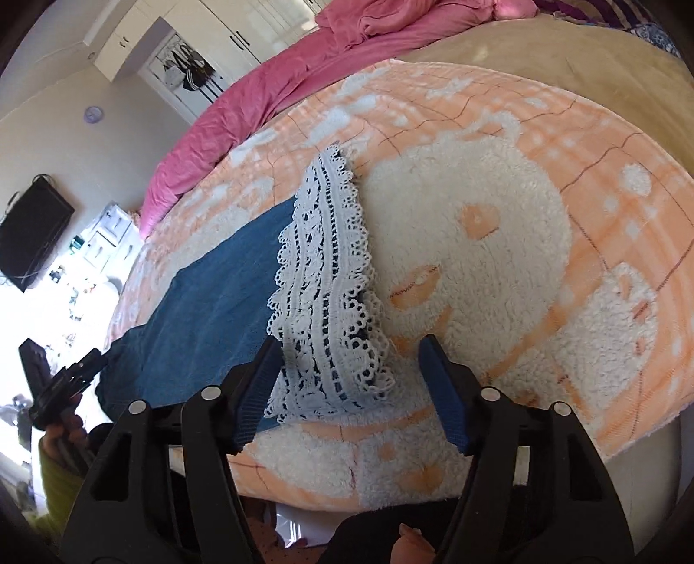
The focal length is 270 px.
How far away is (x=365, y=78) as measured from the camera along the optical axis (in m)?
0.441

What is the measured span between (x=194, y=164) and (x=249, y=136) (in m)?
0.235

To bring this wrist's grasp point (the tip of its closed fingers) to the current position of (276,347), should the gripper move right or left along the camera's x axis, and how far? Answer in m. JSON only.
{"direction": "left", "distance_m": 0.032}

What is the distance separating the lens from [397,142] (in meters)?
0.227

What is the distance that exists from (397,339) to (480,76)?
0.324m

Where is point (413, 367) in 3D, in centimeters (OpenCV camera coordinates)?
(3.0, 4.0, 11.2)

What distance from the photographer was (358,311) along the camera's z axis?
12.0cm

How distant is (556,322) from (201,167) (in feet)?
3.424

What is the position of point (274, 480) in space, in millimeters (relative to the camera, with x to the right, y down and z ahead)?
(-45, 127, 127)

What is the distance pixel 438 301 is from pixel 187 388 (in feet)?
0.721

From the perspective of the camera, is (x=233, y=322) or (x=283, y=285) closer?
(x=283, y=285)

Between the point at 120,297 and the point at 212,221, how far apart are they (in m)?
0.628

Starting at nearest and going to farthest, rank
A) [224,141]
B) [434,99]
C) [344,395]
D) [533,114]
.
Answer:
[344,395], [533,114], [434,99], [224,141]

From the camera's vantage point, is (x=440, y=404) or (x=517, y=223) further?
(x=517, y=223)

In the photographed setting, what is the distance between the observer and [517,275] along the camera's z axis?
0.339 ft

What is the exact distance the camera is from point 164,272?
0.458 metres

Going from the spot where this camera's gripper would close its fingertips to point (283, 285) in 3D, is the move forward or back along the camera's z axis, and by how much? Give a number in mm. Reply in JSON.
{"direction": "forward", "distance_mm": 34}

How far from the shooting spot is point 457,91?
0.230 meters

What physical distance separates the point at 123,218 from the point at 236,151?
1570mm

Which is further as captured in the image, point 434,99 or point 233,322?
point 434,99

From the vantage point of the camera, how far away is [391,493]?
0.309ft

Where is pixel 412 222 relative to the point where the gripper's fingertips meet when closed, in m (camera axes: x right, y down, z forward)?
(0.038, -0.069, 0.025)

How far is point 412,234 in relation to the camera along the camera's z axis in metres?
0.148

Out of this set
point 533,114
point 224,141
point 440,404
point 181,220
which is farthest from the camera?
point 224,141

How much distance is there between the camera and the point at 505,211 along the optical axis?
0.122 m

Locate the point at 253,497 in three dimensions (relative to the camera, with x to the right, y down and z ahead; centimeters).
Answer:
(-7.3, 17.1, 14.5)

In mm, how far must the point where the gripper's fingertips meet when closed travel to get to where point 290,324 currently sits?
34
